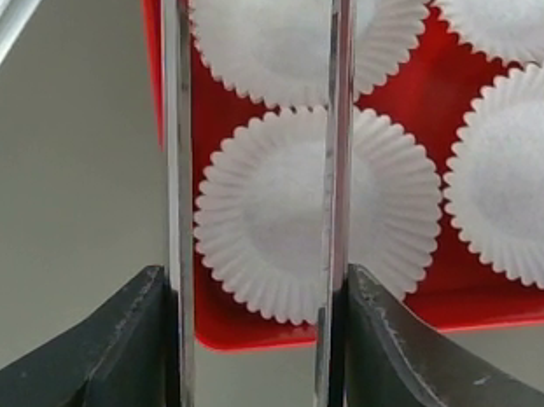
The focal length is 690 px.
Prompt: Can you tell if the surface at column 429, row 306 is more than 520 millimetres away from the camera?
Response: No.

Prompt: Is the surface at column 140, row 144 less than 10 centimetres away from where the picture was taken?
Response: No.

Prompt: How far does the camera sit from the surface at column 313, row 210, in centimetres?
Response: About 24.2 centimetres from the camera.

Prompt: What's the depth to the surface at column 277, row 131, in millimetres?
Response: Close to 225 millimetres.

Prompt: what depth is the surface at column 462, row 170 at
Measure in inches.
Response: The camera is 8.9 inches from the surface at column 462, row 170.

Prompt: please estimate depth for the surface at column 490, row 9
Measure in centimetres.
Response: Approximately 21.5 centimetres.

